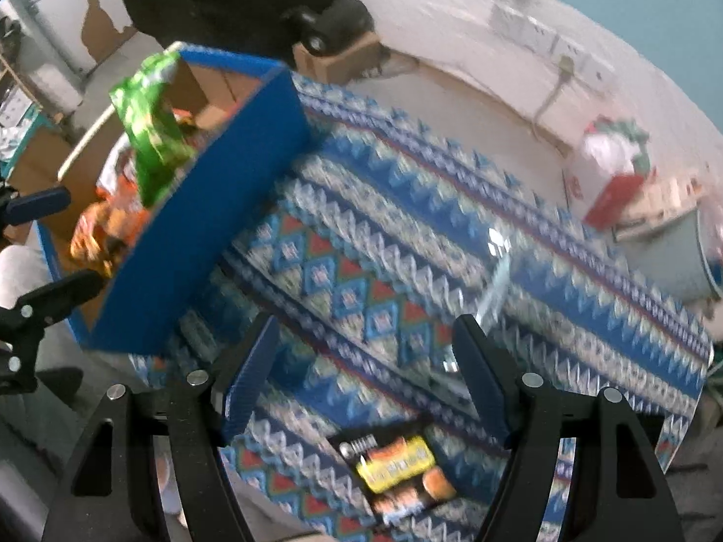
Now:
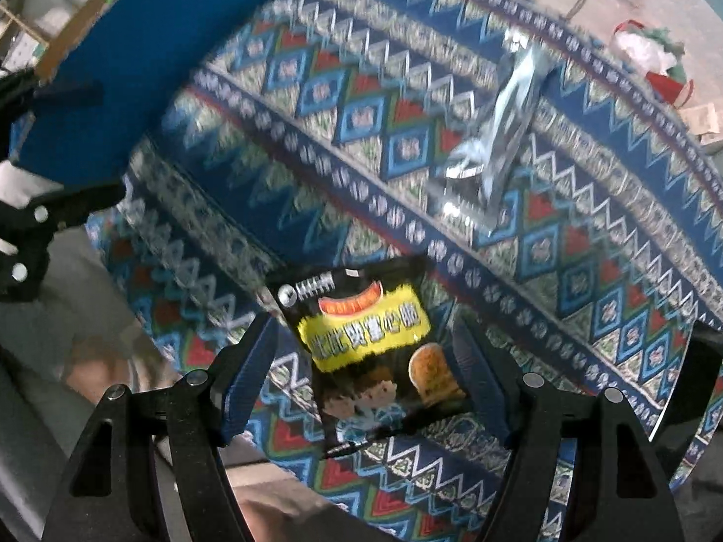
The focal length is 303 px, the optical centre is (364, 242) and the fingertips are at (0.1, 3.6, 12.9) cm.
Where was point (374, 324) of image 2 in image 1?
[402, 462]
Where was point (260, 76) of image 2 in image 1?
[298, 281]
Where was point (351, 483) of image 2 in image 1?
out of view
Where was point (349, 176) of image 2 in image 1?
[375, 366]
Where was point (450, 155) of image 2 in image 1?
[445, 347]
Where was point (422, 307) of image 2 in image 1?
[428, 447]
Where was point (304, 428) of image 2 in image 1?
[359, 518]
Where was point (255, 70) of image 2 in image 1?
[293, 275]
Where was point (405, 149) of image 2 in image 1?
[413, 343]
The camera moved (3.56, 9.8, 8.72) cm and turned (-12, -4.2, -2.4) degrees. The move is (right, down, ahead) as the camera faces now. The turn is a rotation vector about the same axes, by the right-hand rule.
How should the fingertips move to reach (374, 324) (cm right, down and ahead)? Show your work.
Same point in image 1: (402, 462)
Lens distortion: too large to triangulate
Depth by eye ≈ 14.3 cm
Right of the camera = (x − centre x) × depth / focal length = (374 − 364) × 14.3 / 303 = 0.5 cm
Down from the camera = (y − centre y) × depth / focal length = (324 − 242) × 14.3 / 303 = 3.9 cm
From the fingertips = (right, down, depth) − fingertips = (0.5, 3.9, 14.3) − (0.1, 3.6, 12.9) = (0.4, 0.3, 1.4) cm
Between the fingers? maybe
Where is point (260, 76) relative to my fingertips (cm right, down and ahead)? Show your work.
Same point in image 1: (298, 281)
Lens distortion: too large to triangulate
Depth by eye ≈ 19.0 cm
Right of the camera ≈ -7.7 cm
Down from the camera ≈ -12.3 cm
From the fingertips = (right, down, depth) − fingertips = (-7.7, -12.3, 19.0) − (0.1, 3.6, 12.9) = (-7.8, -15.9, 6.1) cm
Between the fingers? no
